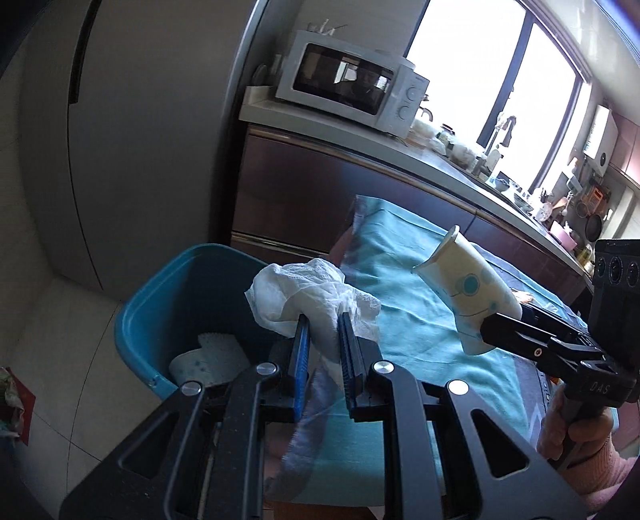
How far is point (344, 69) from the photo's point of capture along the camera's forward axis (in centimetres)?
58.6

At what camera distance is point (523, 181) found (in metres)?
1.326

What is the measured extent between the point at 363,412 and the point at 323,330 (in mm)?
51

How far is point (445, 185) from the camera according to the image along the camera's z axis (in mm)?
626

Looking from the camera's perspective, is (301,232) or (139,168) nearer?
(139,168)

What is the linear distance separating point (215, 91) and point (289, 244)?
0.485 m

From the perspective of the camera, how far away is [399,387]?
6.7cm

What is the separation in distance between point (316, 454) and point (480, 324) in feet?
0.446

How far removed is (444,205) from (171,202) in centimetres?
76.2

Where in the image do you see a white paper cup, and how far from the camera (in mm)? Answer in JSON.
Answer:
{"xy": [204, 362], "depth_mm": 308}

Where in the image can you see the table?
(412, 280)

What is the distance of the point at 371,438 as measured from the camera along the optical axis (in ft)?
0.458

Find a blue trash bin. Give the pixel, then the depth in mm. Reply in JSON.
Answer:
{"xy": [168, 304], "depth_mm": 269}

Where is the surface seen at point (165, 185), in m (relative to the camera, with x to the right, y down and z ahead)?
(-0.387, -0.180, 0.496)

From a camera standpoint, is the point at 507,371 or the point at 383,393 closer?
the point at 383,393

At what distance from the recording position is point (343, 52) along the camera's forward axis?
54.5cm

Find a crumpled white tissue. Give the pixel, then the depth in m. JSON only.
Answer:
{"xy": [308, 296], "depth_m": 0.120}

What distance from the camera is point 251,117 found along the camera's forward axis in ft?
1.624

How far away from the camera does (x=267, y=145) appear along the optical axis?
550mm

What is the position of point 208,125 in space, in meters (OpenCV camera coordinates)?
(-0.238, -0.280, 0.420)

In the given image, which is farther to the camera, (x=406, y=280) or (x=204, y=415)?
(x=406, y=280)
